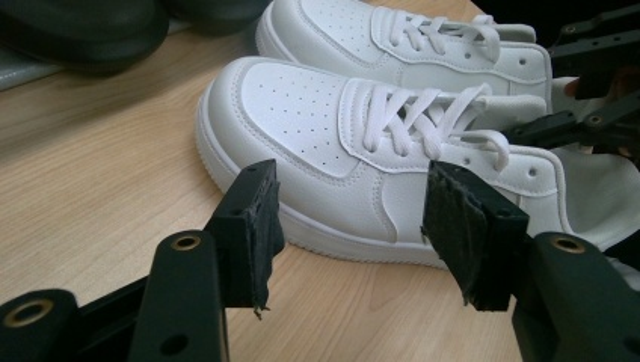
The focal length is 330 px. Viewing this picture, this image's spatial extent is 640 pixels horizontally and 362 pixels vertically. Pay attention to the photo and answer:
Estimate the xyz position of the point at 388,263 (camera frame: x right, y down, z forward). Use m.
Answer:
(0.046, 0.055, 0.220)

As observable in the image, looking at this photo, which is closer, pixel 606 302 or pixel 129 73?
pixel 606 302

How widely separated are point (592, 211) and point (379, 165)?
0.444 ft

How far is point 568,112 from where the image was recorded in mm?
187

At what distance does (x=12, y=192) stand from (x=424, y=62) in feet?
0.802

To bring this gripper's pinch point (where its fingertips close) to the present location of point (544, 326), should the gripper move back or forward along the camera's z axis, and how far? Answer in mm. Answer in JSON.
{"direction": "back", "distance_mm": 46}

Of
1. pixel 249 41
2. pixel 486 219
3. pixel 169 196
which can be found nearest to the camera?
pixel 486 219

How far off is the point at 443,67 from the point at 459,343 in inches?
7.18

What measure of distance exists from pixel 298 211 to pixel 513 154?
0.379ft

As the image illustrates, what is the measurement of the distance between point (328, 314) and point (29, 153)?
18.2 cm

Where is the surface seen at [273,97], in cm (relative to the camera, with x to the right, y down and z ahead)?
(-2.4, -4.4, 17.3)

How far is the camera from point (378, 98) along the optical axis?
0.179 m

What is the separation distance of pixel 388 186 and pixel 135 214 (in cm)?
13.6

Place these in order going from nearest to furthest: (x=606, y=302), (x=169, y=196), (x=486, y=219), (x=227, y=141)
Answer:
(x=606, y=302)
(x=486, y=219)
(x=227, y=141)
(x=169, y=196)

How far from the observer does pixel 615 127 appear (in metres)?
0.172

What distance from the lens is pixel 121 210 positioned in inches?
6.83

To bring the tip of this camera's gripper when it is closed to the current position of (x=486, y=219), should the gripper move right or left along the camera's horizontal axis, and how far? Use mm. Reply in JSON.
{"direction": "right", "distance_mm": 28}

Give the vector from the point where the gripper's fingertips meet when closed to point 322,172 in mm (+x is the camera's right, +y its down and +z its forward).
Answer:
(-9, -6, 57)

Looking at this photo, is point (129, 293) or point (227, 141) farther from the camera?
point (227, 141)

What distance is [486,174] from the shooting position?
0.553 feet

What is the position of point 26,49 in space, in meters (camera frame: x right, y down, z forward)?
(-0.154, -0.069, 0.170)

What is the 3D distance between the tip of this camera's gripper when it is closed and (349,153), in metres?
0.060

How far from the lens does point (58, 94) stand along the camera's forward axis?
190mm

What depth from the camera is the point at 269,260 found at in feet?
0.298

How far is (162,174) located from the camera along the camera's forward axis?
191 millimetres

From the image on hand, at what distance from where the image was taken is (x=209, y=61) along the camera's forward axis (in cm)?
24.4

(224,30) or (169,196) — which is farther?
(224,30)
